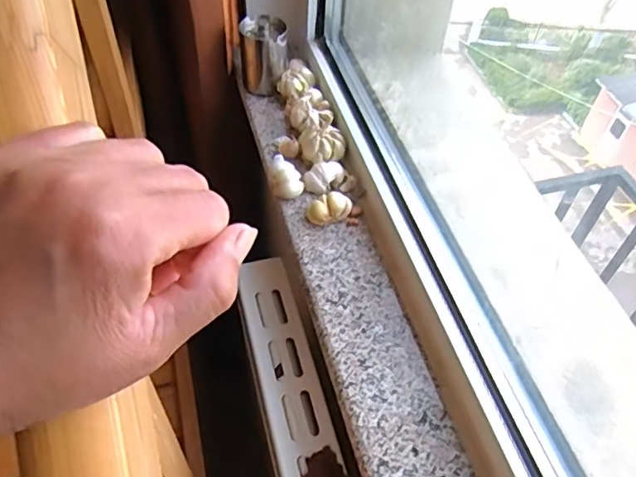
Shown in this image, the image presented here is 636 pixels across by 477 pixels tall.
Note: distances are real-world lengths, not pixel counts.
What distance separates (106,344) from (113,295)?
0.018m

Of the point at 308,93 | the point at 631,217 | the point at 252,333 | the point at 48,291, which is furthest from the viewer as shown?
the point at 631,217

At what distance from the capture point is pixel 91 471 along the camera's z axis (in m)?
0.204

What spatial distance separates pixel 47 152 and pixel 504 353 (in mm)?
406

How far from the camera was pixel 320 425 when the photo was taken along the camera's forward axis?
553 millimetres

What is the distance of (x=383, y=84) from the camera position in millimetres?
716

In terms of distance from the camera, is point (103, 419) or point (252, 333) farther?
point (252, 333)

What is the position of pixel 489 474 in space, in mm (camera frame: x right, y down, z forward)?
(140, 193, 447)

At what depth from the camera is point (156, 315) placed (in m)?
0.195

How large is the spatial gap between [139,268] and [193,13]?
58.8 cm

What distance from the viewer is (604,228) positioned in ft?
4.490

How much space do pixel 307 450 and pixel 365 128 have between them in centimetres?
36.3

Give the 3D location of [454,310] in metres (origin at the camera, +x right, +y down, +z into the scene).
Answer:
(0.126, 0.067, 0.508)

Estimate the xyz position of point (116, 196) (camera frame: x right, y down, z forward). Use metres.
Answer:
(-0.065, -0.014, 0.180)

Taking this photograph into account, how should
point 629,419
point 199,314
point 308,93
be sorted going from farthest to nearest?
point 308,93 → point 629,419 → point 199,314

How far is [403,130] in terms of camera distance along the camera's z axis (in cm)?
66.9

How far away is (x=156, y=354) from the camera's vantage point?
0.642ft

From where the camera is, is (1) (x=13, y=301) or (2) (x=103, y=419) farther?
(2) (x=103, y=419)

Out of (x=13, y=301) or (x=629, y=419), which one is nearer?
(x=13, y=301)

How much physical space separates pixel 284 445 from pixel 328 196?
26.0cm

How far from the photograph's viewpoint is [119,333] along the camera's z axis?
18.2cm

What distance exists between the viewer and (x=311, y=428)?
1.806 feet

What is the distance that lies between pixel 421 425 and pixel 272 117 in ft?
1.431
